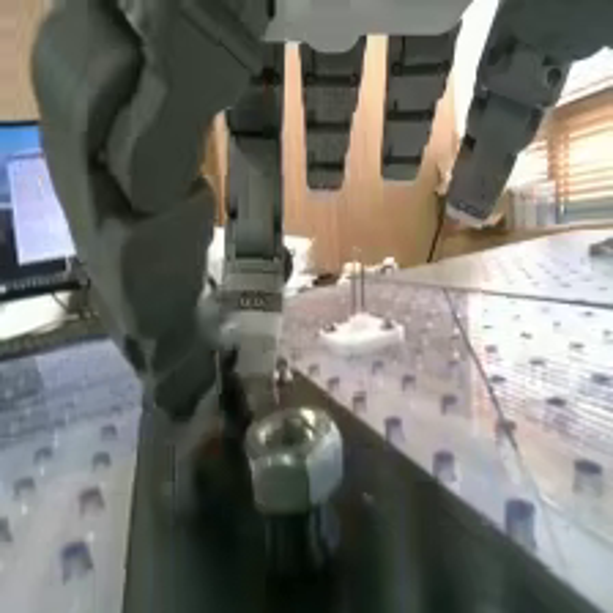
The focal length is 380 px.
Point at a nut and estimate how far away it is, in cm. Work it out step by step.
Position in the image: (294, 455)
Opposite edges: (250, 461), (340, 461)
Size in pixels = 340 − 250 = 90 px
Real size ≈ 1.8 cm
Depth = focal length × real size ÷ size in pixels = 380 × 1.8 ÷ 90 = 7.6 cm
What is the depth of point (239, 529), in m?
0.083
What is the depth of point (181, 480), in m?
0.105
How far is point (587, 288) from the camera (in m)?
0.261
